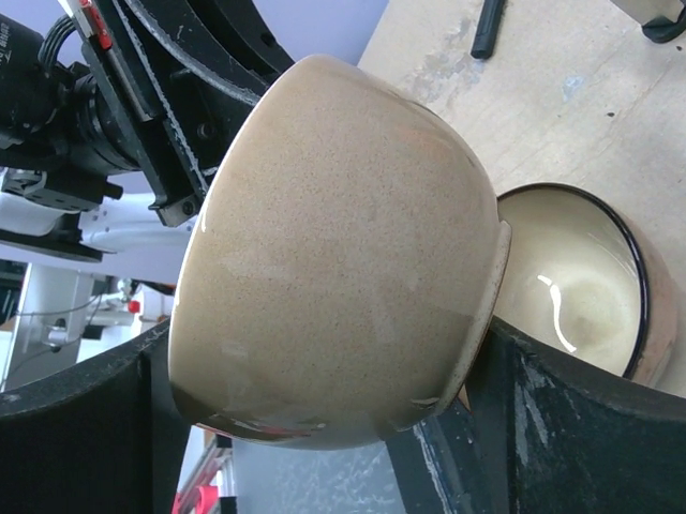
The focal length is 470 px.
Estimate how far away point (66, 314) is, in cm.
113.3
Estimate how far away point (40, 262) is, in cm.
98.0
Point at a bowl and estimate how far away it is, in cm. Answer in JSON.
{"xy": [342, 272], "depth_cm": 9.4}
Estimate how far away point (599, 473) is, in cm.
7.1
